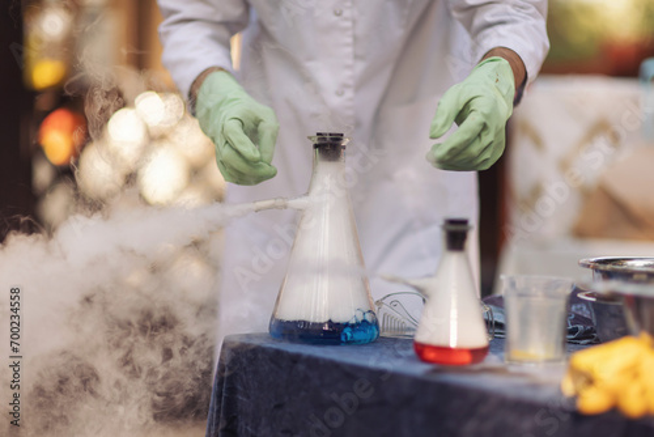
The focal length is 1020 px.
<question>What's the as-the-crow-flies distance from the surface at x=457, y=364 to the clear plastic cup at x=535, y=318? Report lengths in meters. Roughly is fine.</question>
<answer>0.09</answer>
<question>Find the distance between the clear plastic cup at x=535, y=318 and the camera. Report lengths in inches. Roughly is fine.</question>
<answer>40</answer>
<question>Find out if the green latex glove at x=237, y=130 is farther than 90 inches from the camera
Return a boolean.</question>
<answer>False</answer>
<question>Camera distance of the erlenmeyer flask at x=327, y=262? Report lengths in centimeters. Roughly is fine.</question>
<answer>116</answer>
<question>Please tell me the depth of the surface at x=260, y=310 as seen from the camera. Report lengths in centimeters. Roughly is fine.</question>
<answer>159</answer>
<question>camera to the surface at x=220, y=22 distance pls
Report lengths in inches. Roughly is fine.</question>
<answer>67</answer>
